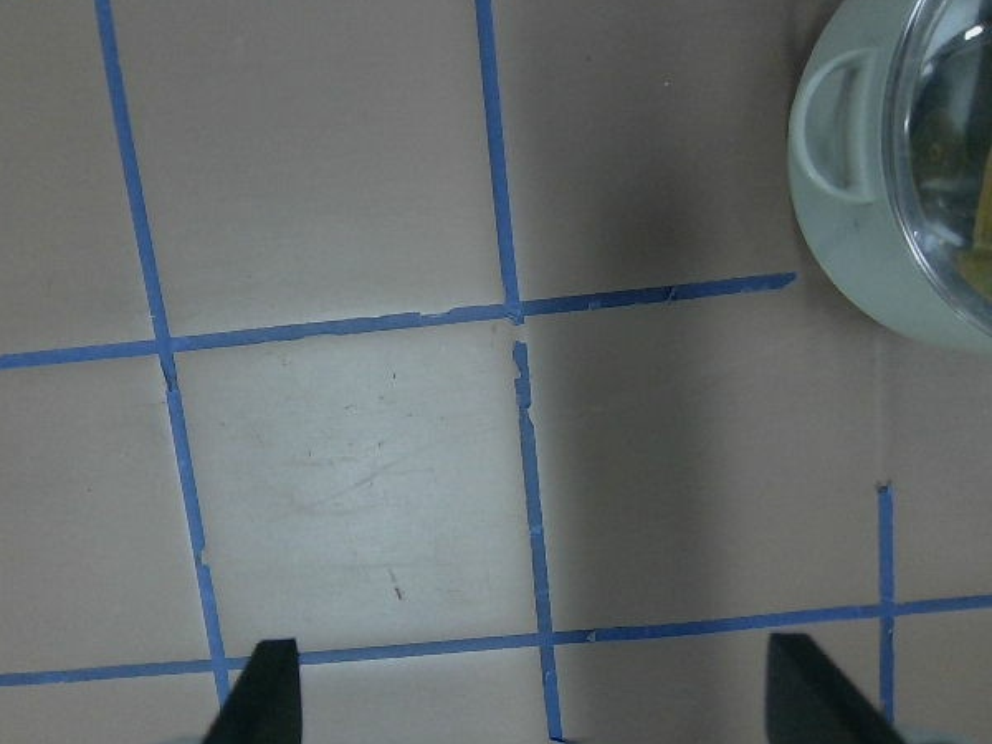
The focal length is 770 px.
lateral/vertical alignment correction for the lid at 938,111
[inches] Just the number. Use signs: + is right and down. +10, -7
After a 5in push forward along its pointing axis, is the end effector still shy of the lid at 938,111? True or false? true
